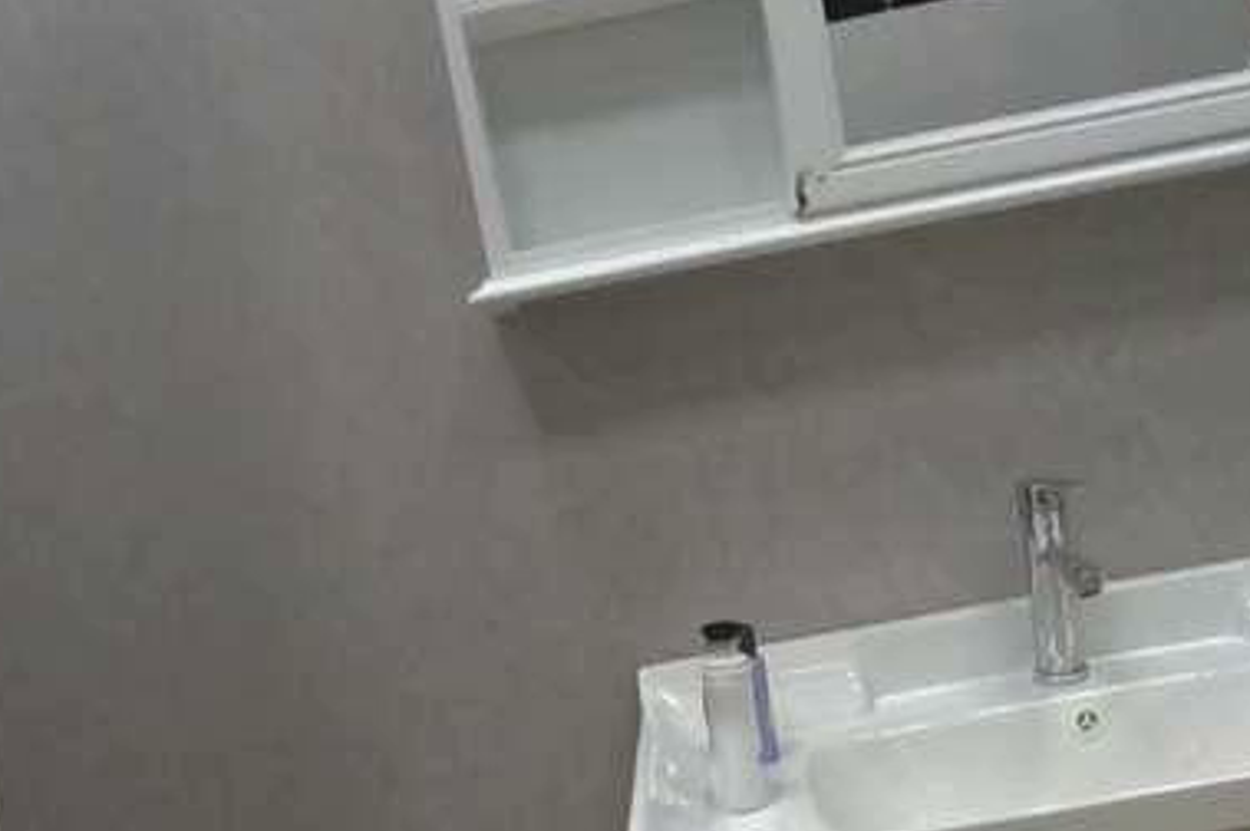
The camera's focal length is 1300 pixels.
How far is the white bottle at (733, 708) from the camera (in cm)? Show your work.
True size: about 12.9 cm
Edges: (729, 650), (742, 814)
Apparent size = sqrt((742 - 729)^2 + (814 - 650)^2) = 165 px
Depth = focal length * true size / apparent size = 1300 * 12.9 / 165 = 101.6 cm
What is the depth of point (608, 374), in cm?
125.3
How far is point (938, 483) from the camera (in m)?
1.259
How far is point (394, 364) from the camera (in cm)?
126.0
